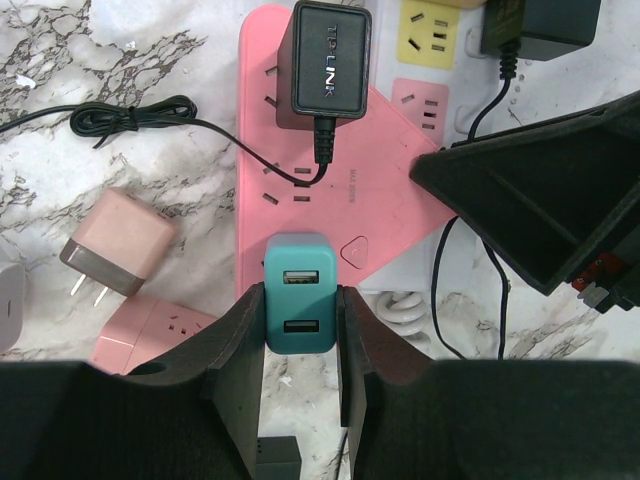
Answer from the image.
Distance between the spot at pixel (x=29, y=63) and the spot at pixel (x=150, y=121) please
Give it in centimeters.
around 6.3 centimetres
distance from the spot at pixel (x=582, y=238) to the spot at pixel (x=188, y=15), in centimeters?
around 21.6 centimetres
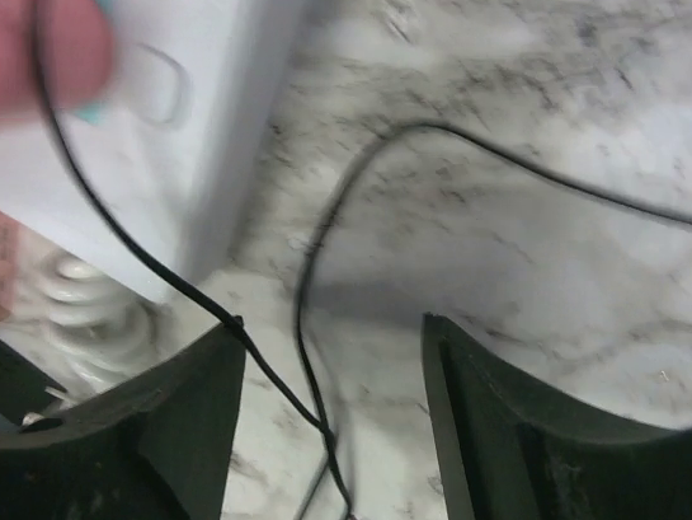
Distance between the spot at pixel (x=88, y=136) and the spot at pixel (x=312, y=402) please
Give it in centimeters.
around 11.3 centimetres
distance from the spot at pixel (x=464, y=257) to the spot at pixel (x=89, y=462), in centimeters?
around 10.3 centimetres
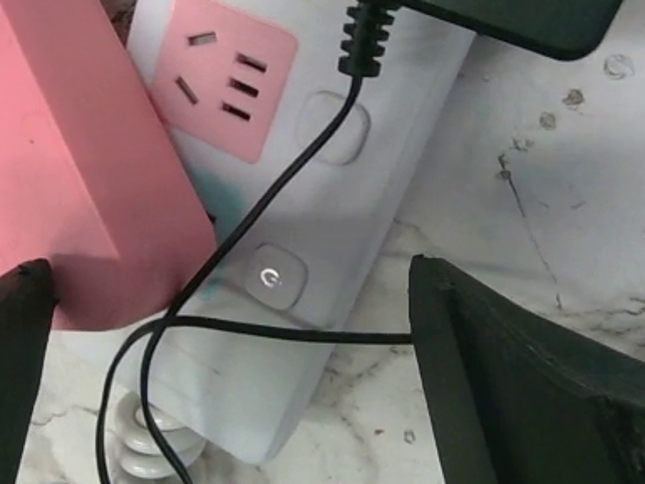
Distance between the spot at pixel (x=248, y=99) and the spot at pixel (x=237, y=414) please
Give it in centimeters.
around 8.9 centimetres
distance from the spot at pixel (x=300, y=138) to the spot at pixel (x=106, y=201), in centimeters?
around 4.7 centimetres
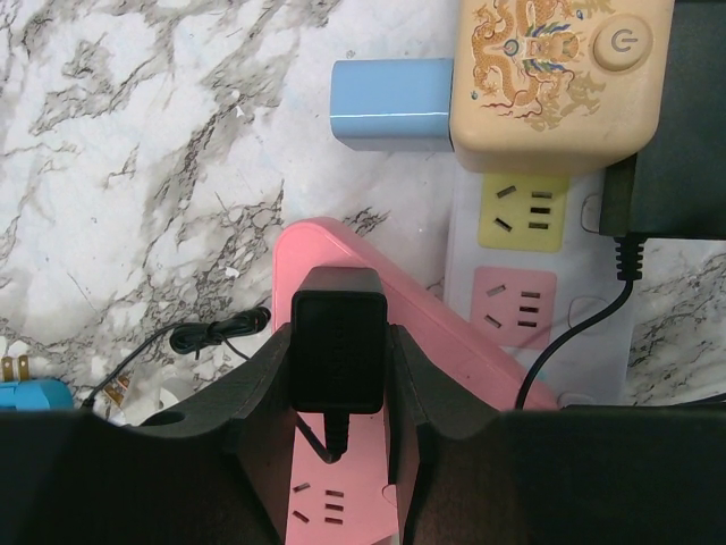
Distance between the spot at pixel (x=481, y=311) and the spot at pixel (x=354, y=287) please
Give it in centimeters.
around 8.4 centimetres
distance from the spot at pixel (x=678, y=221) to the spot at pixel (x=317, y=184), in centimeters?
around 15.8 centimetres
